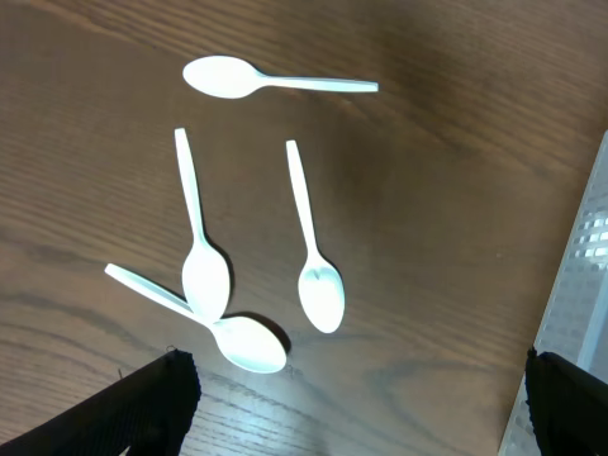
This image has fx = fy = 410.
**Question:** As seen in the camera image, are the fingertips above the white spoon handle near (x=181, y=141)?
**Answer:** nope

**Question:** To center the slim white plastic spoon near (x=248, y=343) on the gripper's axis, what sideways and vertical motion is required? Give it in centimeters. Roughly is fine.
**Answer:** left by 9 centimeters, then down by 16 centimeters

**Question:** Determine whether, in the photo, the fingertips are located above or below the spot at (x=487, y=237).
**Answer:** below

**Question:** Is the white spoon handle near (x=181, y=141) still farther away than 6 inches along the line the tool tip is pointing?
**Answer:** yep

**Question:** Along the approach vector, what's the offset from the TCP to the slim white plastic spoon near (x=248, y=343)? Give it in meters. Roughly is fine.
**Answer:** approximately 0.19 meters

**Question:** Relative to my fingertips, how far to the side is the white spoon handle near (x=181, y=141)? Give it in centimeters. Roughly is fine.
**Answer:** left by 15 centimeters

